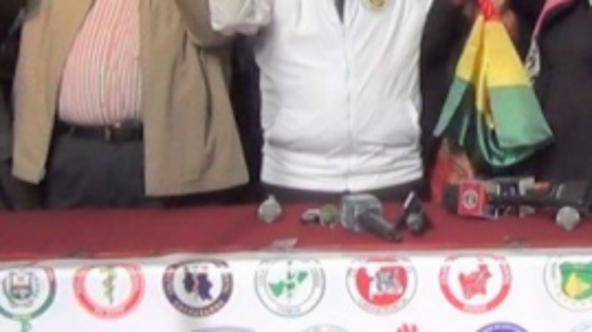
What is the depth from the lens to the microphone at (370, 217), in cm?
360.5
